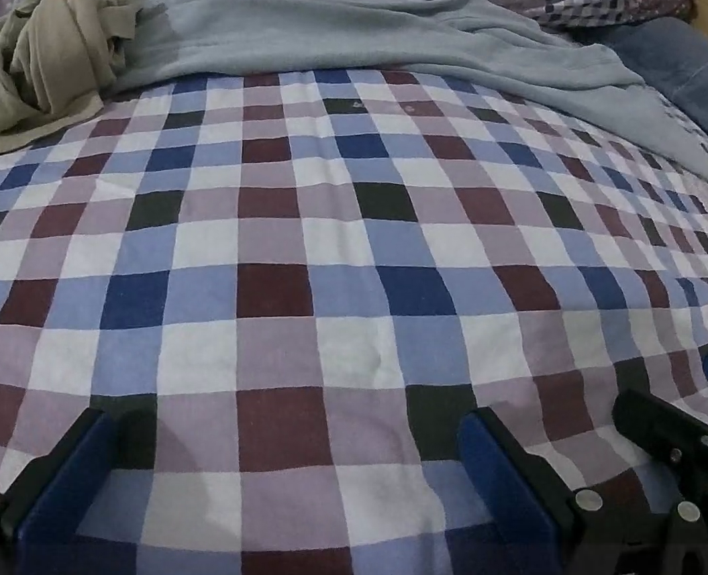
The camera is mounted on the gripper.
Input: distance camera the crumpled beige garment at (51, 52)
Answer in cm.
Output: The camera is 18.2 cm from the crumpled beige garment at (51, 52).
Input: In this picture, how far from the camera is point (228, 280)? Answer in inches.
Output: The camera is 5.5 in from point (228, 280).
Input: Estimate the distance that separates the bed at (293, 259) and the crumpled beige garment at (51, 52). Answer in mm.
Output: Estimated: 226 mm.
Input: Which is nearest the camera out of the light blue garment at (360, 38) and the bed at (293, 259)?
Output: It looks like the bed is nearer.
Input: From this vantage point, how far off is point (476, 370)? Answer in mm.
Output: Estimated at 128 mm.
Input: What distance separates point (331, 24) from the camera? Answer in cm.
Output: 31.7 cm or so.
